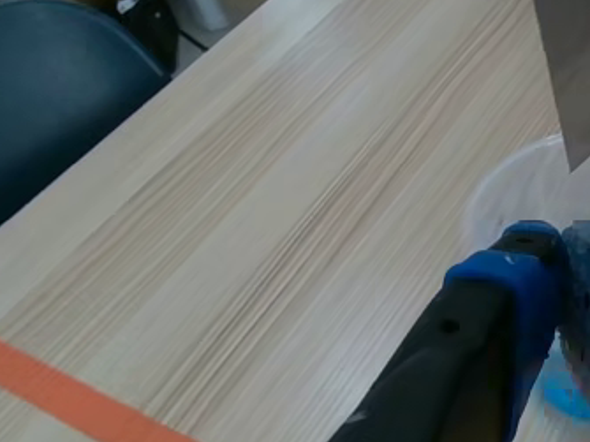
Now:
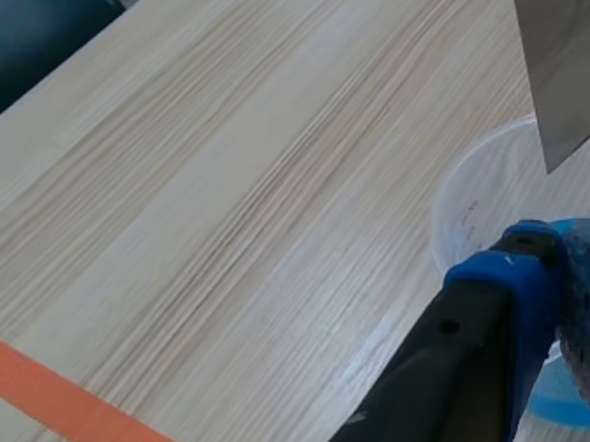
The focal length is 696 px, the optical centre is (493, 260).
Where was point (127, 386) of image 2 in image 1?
[182, 409]
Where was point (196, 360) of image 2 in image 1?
[245, 382]
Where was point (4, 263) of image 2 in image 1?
[67, 304]
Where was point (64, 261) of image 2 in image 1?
[121, 300]
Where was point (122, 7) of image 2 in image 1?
[168, 78]
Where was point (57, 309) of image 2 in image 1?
[116, 342]
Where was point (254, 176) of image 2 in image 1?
[294, 218]
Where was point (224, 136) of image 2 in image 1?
[266, 184]
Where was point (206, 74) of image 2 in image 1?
[248, 131]
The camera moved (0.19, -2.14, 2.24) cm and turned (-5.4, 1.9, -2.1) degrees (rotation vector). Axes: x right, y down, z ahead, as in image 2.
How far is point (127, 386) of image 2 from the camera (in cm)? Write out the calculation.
Match in image 1: (182, 409)
Lens distortion: small
Corrected for the turn = (182, 409) rotated by (5.4, -1.9, 2.1) degrees = (155, 331)
Disparity in y = 331 - 386 = -55 px
Pixels from centre = 331 - 260 = 71 px
Depth = (focal length * move down - pixels from centre * move ahead) / disparity = (696 * (-2.14) - 71 * 2.24) / (-55) = (-1489.44 - 159.04) / (-55) = -1648.48 / (-55) = 30.0 cm
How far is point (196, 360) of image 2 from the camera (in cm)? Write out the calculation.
Match in image 1: (245, 382)
Lens distortion: small
Corrected for the turn = (245, 382) rotated by (5.4, -1.9, 2.1) degrees = (219, 307)
Disparity in y = 307 - 360 = -53 px
Pixels from centre = 307 - 260 = 47 px
Depth = (focal length * move down - pixels from centre * move ahead) / disparity = (696 * (-2.14) - 47 * 2.24) / (-53) = (-1489.44 - 105.28) / (-53) = -1594.72 / (-53) = 30.1 cm
